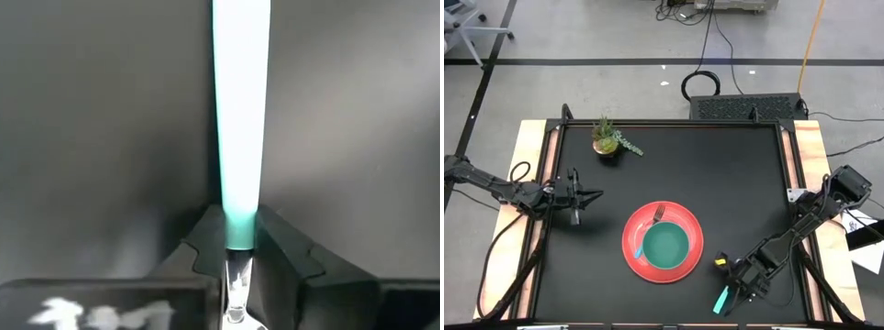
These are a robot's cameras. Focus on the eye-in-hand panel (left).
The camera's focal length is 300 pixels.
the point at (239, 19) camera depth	8.8 centimetres
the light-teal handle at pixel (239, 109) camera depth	9.0 centimetres
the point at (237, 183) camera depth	9.3 centimetres
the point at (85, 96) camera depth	10.4 centimetres
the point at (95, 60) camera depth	10.4 centimetres
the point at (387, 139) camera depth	11.8 centimetres
